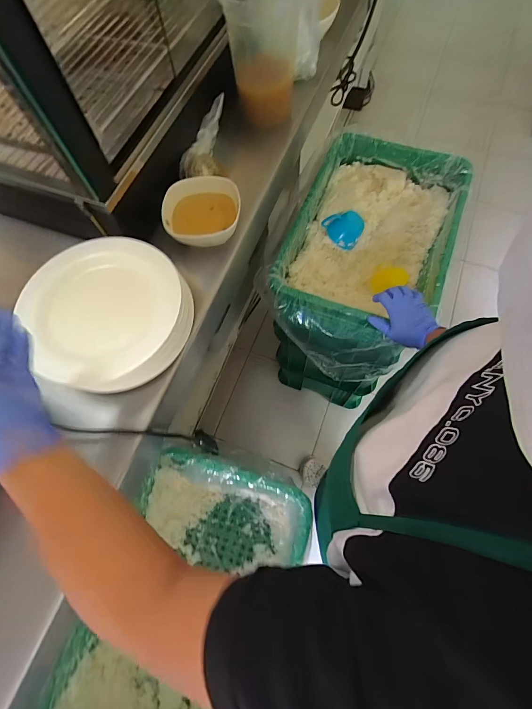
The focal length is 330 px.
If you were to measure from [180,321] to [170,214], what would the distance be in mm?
238

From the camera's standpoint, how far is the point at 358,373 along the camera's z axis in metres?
0.800

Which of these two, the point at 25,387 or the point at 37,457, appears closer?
the point at 37,457

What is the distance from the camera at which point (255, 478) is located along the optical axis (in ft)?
1.925

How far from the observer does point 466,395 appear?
238 millimetres

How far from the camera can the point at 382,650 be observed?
15.1cm

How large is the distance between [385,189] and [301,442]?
3.410 feet

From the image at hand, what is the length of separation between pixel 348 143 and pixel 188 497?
3.195ft

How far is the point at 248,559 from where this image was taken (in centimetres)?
75.4

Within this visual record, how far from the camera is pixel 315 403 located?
5.034 ft

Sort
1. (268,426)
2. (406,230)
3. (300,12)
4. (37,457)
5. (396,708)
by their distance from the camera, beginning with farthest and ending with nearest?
(268,426) > (406,230) > (300,12) > (37,457) > (396,708)

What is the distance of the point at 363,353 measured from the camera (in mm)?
740

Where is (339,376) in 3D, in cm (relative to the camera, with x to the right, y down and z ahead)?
(17.9, 5.5, 81.9)

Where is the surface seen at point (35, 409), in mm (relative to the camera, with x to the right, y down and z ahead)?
(-229, 55, 331)

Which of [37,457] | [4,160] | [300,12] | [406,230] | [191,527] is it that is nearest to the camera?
[37,457]

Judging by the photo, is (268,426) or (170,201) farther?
(268,426)

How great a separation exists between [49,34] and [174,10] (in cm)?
27.6

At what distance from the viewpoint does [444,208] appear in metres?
0.874

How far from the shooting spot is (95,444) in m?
0.499

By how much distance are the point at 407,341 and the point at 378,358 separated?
0.117m

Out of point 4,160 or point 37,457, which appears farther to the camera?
point 4,160

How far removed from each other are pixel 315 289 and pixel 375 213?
257mm

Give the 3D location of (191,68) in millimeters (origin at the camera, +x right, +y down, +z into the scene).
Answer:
(-130, -498, 583)
